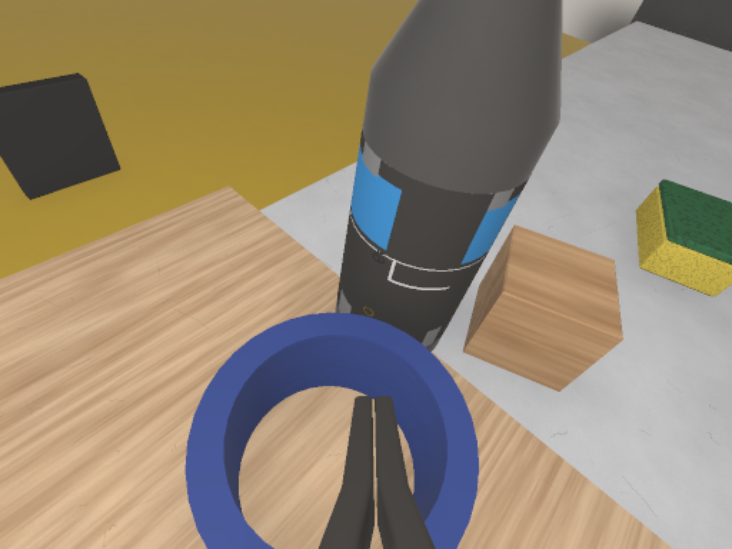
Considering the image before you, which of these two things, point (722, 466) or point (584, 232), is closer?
point (722, 466)

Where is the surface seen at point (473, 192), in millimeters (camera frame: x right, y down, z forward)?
(34, -26, 120)

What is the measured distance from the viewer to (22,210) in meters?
1.179

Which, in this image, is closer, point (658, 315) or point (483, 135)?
point (483, 135)

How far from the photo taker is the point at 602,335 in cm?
17.1

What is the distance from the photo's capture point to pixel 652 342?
24.3cm

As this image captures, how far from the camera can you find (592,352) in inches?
7.08

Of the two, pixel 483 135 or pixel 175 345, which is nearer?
pixel 483 135

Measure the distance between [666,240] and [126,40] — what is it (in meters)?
2.715

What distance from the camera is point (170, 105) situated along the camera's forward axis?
5.656 feet

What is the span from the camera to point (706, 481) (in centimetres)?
18.8

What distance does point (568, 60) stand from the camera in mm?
626

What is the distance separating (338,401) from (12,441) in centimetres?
13.5

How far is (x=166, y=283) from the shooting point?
0.713 ft

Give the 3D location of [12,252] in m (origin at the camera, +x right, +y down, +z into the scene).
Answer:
(-1.001, -0.063, 1.072)

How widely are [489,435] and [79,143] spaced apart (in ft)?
4.976

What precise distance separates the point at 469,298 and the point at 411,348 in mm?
102
